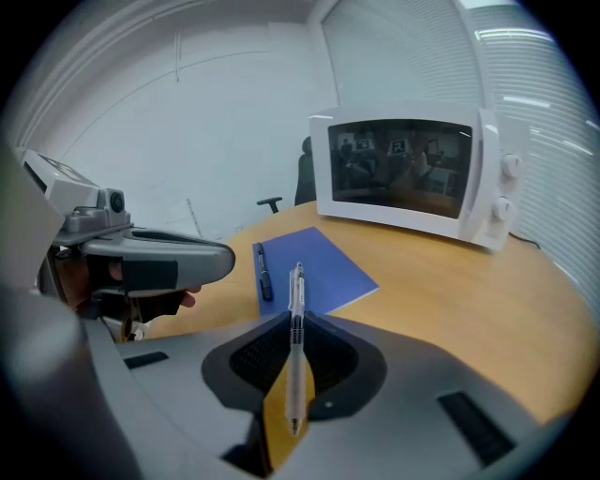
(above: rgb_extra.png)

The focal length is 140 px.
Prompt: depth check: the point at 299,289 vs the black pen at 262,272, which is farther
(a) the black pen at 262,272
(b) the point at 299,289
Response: (a) the black pen at 262,272

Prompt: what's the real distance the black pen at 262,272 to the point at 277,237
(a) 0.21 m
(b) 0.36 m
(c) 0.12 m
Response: (c) 0.12 m

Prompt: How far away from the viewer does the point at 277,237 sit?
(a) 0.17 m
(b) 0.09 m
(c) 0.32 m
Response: (c) 0.32 m

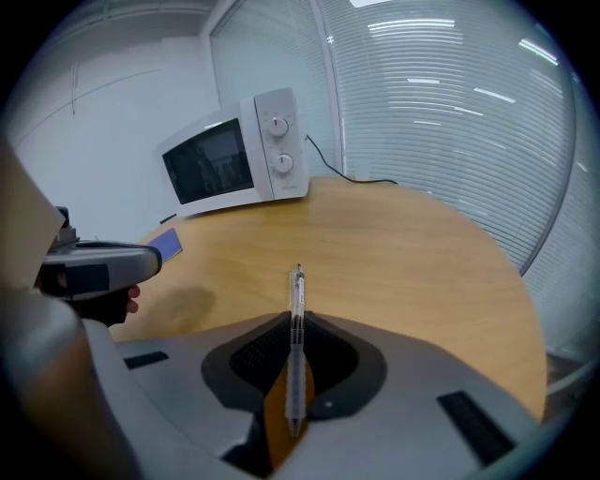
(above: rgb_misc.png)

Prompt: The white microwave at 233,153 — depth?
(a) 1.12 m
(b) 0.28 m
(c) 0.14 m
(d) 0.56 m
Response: (b) 0.28 m

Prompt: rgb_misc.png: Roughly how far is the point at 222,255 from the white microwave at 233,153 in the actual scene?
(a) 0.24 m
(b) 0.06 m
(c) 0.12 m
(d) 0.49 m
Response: (a) 0.24 m

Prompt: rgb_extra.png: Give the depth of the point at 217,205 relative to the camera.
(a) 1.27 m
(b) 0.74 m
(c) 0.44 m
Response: (a) 1.27 m

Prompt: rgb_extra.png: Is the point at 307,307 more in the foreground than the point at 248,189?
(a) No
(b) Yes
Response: (b) Yes

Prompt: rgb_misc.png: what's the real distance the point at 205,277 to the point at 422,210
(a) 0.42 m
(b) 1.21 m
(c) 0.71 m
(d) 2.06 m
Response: (a) 0.42 m

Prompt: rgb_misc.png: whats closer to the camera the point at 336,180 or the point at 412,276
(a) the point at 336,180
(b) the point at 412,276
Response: (b) the point at 412,276

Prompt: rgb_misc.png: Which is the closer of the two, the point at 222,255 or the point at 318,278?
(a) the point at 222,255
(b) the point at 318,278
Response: (b) the point at 318,278

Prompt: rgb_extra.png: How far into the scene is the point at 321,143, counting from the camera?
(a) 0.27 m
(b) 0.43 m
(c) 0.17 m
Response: (a) 0.27 m

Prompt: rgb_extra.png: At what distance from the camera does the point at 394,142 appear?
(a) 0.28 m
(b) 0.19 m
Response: (b) 0.19 m

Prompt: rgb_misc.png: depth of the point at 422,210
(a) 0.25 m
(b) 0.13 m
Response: (a) 0.25 m

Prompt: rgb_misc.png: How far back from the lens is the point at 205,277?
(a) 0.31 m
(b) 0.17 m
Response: (b) 0.17 m

